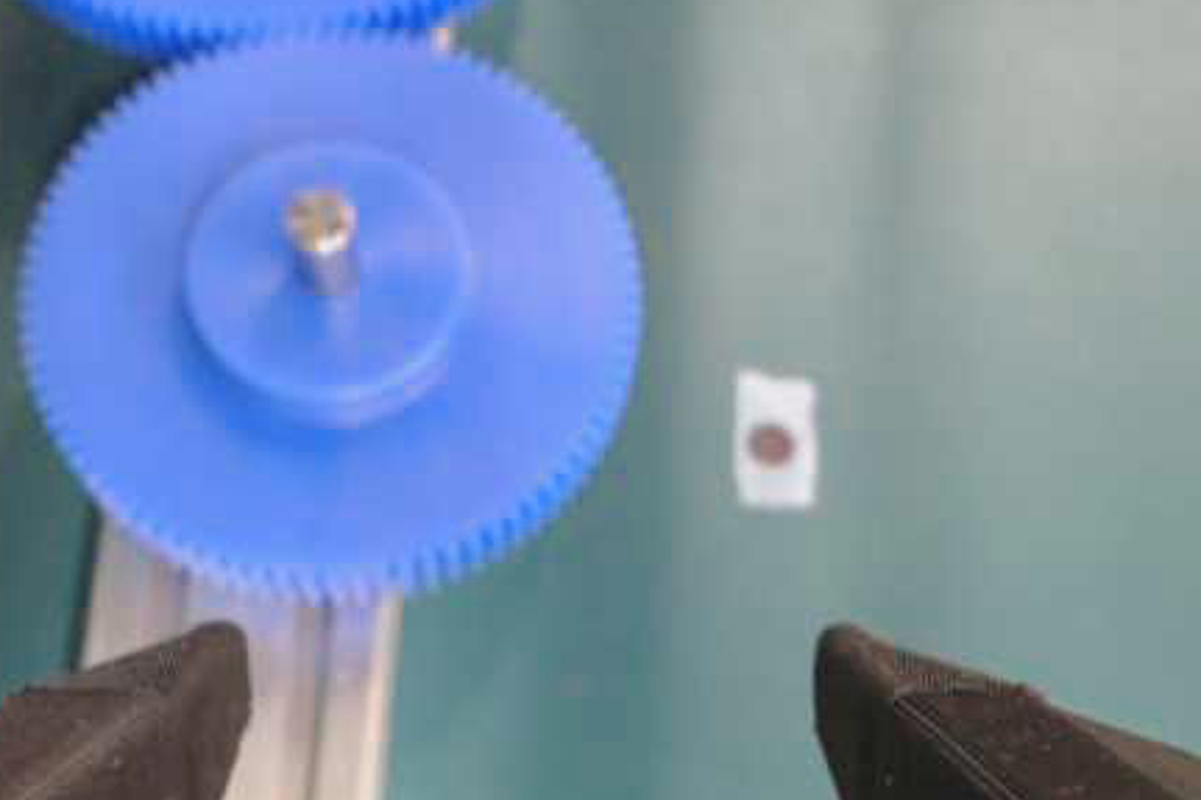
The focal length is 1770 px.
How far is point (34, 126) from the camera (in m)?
0.45
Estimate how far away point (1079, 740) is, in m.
0.12
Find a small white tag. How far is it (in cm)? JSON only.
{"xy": [773, 439], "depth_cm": 43.0}
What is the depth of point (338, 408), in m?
0.36
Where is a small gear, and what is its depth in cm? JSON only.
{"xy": [332, 274], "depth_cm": 35.1}
